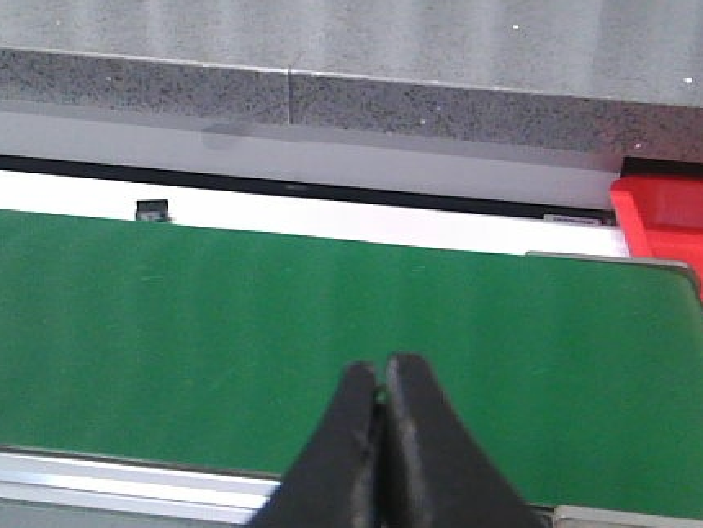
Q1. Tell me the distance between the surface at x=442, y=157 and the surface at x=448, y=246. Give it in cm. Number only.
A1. 6.5

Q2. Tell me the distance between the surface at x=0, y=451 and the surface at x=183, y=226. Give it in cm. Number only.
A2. 14.8

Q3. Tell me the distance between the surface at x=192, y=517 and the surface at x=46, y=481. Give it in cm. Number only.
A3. 4.8

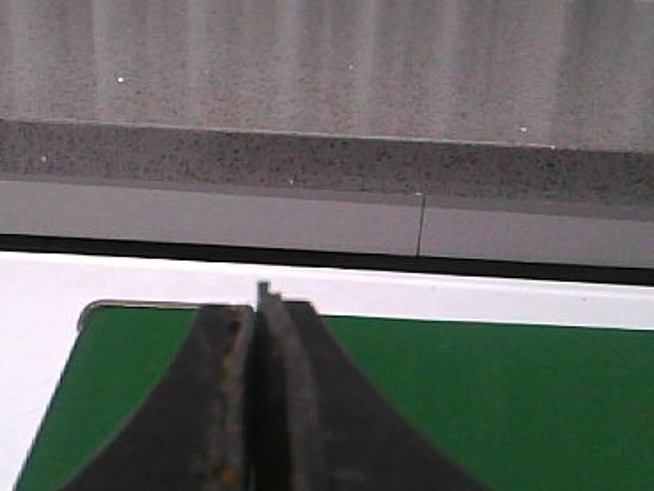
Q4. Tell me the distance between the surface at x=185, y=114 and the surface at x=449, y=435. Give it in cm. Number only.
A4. 31.9

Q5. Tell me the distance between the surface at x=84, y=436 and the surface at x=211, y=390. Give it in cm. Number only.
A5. 24.4

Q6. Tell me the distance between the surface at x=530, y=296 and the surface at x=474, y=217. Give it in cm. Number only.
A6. 6.2

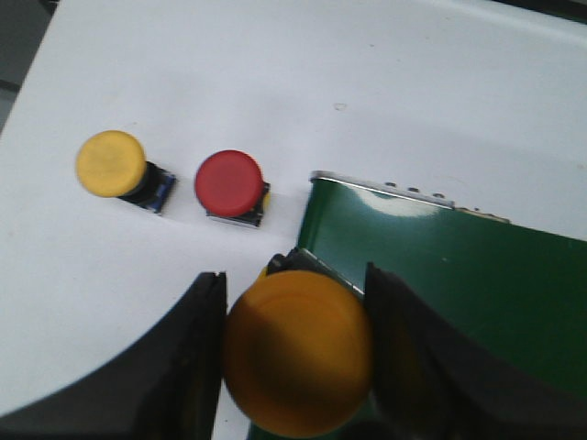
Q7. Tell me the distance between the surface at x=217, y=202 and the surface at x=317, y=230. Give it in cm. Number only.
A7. 5.7

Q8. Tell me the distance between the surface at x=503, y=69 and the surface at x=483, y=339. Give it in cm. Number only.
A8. 21.3

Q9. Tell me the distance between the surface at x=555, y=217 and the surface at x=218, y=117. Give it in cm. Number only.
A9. 25.4

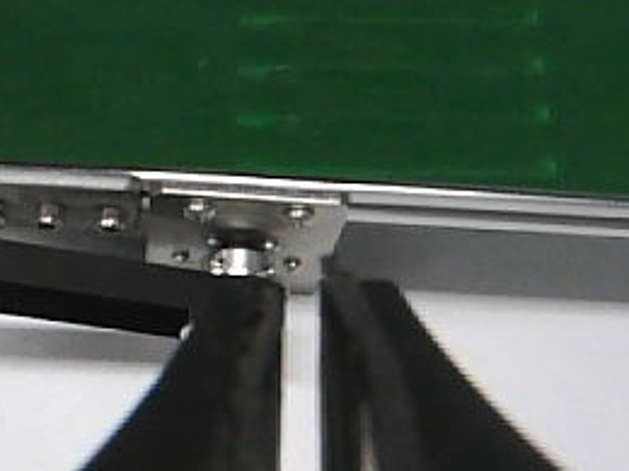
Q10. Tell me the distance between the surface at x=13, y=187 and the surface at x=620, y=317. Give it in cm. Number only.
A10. 18.5

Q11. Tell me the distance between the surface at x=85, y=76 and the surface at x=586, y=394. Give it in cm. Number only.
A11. 17.0

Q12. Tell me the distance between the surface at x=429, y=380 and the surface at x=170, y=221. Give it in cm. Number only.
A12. 20.6

